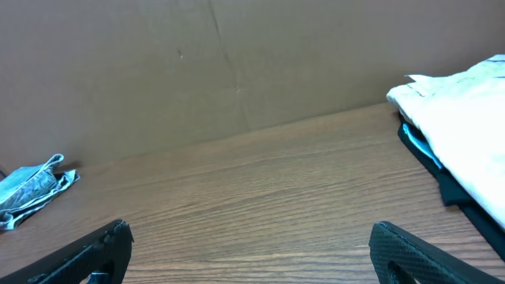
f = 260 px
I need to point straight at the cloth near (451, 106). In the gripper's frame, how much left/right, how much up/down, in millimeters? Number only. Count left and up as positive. [-312, -44]
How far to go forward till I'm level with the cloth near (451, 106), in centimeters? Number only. 31.3
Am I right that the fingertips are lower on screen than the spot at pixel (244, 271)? no
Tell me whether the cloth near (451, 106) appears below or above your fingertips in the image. above
